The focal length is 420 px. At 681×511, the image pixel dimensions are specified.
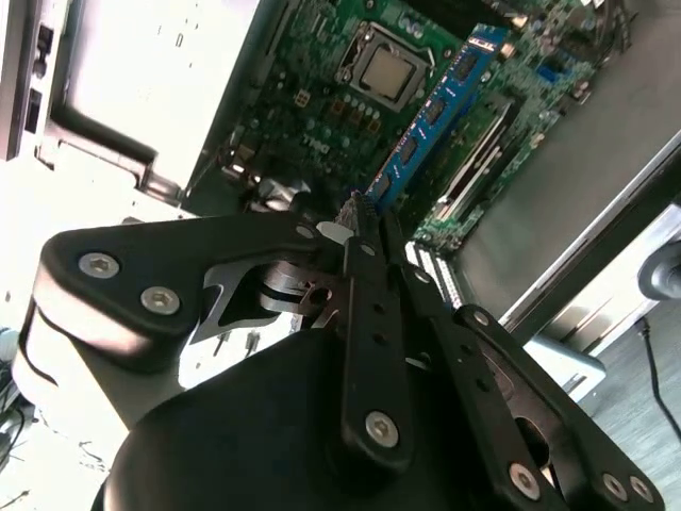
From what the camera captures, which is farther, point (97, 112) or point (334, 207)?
point (334, 207)

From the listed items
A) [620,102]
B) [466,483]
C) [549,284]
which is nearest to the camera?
[466,483]

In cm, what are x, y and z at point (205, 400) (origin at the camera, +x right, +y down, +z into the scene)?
(-2.1, 2.3, 6.5)

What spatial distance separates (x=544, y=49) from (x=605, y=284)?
28.6 cm

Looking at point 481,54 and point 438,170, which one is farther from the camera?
point 438,170

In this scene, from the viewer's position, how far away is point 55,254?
0.073 meters

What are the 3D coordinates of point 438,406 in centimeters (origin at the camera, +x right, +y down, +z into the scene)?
(2.0, 3.1, 8.5)

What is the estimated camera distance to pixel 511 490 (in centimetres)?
6.4

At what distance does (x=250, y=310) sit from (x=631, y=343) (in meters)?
1.957

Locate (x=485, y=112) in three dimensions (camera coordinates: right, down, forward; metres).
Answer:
(0.113, -0.108, 0.325)

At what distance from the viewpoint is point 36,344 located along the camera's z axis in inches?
3.15

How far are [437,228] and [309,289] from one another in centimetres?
33.9

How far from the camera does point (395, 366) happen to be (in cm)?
8.1

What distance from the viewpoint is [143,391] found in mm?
72

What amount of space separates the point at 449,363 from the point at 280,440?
40 millimetres

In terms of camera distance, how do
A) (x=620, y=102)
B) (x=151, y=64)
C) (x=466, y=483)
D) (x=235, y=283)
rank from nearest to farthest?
(x=466, y=483)
(x=235, y=283)
(x=151, y=64)
(x=620, y=102)

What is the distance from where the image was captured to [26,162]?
24.1 cm

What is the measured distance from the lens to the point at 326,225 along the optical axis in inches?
5.36

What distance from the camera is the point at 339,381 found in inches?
2.93

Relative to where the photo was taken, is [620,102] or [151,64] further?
[620,102]

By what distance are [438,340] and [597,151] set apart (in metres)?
0.293

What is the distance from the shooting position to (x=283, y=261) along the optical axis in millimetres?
110

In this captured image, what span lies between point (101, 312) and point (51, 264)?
13 mm
